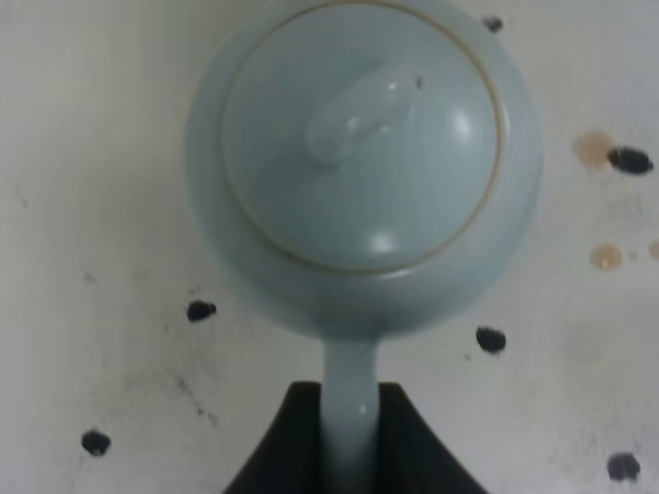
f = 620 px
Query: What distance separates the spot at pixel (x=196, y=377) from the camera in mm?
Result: 246 millimetres
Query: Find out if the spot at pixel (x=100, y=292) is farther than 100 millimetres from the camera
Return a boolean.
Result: True
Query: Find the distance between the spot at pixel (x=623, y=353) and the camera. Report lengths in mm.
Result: 226 millimetres
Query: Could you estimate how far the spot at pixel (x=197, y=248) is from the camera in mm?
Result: 251 millimetres
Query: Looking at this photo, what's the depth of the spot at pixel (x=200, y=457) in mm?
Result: 242 millimetres
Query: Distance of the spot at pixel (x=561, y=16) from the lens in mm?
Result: 240 millimetres
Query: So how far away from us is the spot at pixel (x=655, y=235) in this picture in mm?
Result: 227 millimetres
